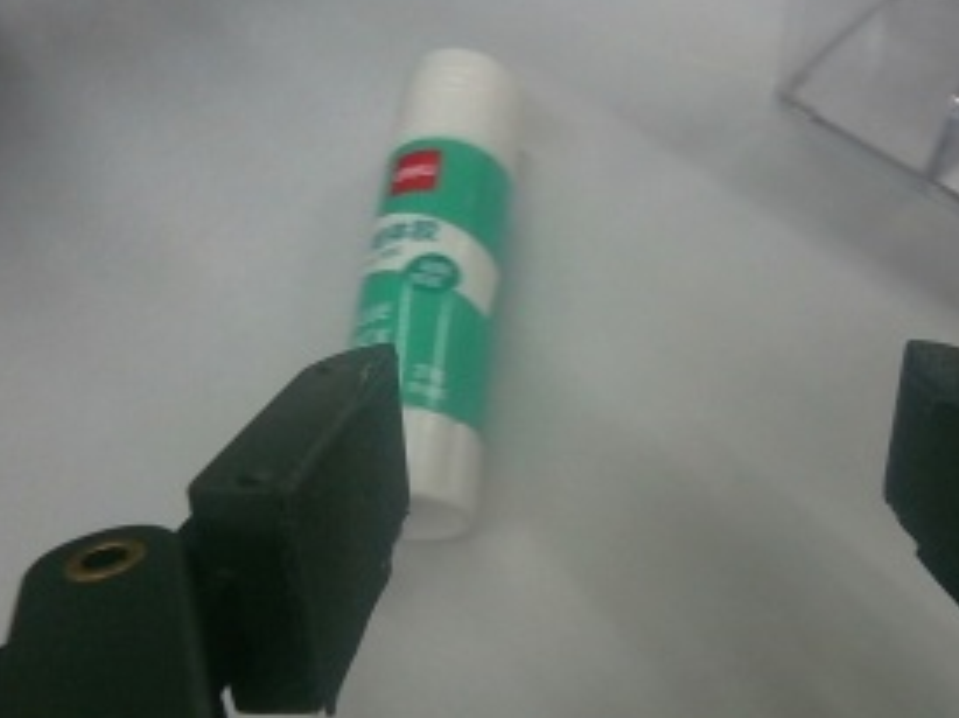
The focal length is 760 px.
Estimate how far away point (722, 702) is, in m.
0.116
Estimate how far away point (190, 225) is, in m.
0.171
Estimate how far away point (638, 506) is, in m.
0.132
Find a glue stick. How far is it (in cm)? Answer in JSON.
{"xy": [428, 295], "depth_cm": 12.8}
